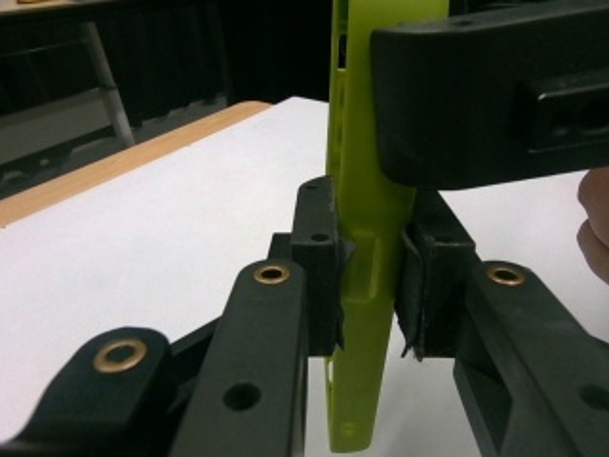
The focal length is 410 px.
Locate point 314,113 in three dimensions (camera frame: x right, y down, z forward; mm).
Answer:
(15, -152, 545)

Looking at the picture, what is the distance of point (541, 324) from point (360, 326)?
4.9 centimetres

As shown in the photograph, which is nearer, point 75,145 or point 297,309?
point 297,309

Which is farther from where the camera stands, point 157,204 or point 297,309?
point 157,204

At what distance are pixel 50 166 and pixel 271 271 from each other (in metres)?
2.188

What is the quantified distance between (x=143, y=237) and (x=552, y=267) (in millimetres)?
314

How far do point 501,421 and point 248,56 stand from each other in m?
1.447

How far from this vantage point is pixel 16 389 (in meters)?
0.235

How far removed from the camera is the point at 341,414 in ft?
0.414

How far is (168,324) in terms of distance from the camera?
0.867 ft

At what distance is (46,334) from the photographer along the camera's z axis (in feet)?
0.872

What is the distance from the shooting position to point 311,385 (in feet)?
0.723

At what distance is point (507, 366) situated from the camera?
59mm

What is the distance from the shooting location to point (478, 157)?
0.205 feet

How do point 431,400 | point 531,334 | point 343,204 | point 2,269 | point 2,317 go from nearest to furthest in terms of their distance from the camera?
point 531,334 < point 343,204 < point 431,400 < point 2,317 < point 2,269

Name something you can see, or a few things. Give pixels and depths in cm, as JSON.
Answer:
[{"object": "case", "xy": [364, 286], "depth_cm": 9.8}]

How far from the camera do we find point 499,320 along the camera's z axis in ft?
0.205

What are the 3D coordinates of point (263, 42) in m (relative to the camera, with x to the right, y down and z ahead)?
(-0.128, -0.591, 1.324)
